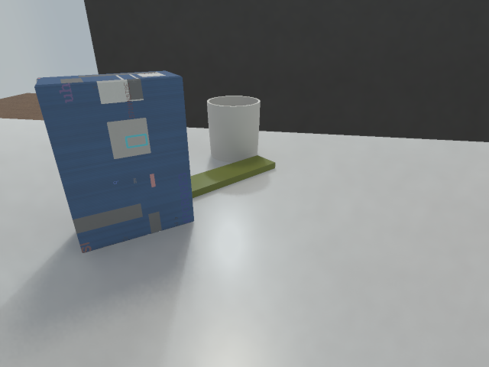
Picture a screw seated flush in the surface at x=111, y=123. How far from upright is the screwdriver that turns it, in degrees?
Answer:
90°
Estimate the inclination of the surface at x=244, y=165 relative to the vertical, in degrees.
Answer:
90°
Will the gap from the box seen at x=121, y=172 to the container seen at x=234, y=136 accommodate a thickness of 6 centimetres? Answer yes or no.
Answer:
Yes
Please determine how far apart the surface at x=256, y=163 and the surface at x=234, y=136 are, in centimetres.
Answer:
3 centimetres
